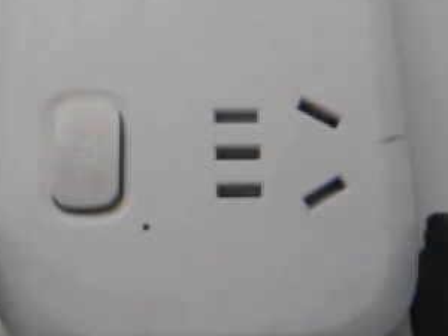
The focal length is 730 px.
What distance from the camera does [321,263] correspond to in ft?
0.399

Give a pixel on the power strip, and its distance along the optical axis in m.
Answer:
[205, 271], 0.120 m

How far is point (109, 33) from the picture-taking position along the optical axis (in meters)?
0.128

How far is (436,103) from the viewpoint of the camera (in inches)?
6.47

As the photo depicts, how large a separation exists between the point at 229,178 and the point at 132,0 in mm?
37

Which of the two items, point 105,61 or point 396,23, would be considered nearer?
point 105,61

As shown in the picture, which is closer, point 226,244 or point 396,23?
point 226,244

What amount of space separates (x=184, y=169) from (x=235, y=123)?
12 millimetres

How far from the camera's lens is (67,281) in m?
0.117

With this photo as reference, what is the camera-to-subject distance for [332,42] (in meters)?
0.132

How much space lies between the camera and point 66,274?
0.118 metres

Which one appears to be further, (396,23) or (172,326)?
(396,23)

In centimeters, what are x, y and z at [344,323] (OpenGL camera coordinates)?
(1.9, -2.4, -12.0)

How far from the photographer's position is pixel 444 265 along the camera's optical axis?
11.5 cm

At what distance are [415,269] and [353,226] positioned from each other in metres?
0.012

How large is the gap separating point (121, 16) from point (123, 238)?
0.039m

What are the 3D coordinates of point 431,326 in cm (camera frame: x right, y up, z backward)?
(3.3, -2.5, -12.1)

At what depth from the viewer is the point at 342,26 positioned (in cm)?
13.3
